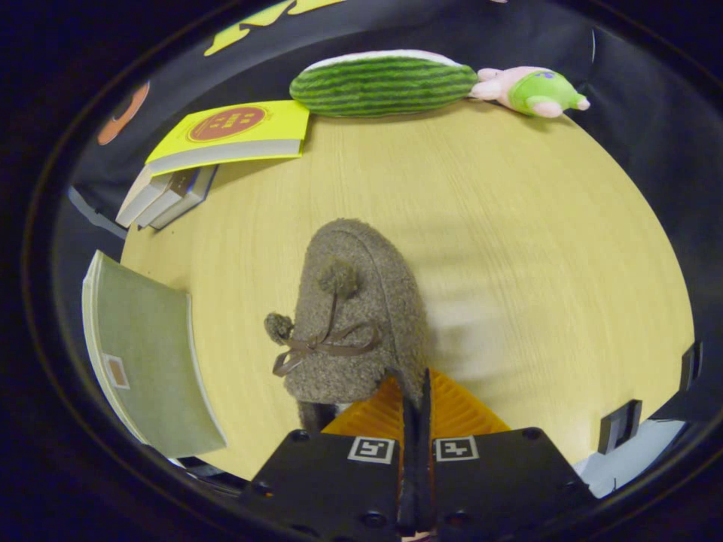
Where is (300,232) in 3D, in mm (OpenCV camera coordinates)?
(-76, -52, 291)

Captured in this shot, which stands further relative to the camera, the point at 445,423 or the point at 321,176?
the point at 321,176

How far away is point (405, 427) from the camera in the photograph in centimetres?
8.3

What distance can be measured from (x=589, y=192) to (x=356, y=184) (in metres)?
0.338

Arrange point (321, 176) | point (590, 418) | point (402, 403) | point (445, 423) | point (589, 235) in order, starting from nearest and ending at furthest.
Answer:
1. point (445, 423)
2. point (402, 403)
3. point (590, 418)
4. point (589, 235)
5. point (321, 176)

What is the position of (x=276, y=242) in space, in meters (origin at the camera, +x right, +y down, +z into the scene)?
(-0.107, -0.041, 0.296)

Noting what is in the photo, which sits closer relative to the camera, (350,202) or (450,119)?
(350,202)

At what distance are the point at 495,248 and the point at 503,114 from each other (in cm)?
33.3

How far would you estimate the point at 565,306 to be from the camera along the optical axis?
193 mm

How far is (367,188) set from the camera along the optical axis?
11.54 inches

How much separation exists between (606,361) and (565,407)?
0.268ft

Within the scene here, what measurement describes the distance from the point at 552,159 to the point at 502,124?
11.3cm

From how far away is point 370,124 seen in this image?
34.5 centimetres

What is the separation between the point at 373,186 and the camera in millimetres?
293

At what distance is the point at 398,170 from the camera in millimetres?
295

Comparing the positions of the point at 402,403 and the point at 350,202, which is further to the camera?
the point at 350,202

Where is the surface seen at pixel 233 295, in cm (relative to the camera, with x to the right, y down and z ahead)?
(-16.7, 3.3, 28.6)

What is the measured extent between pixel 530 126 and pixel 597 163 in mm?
146

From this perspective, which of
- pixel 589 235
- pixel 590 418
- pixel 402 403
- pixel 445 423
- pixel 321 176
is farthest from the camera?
pixel 321 176

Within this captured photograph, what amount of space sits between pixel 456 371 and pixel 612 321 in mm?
209

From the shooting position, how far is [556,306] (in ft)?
0.644

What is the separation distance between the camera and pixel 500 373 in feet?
0.624

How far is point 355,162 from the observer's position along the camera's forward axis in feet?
1.032
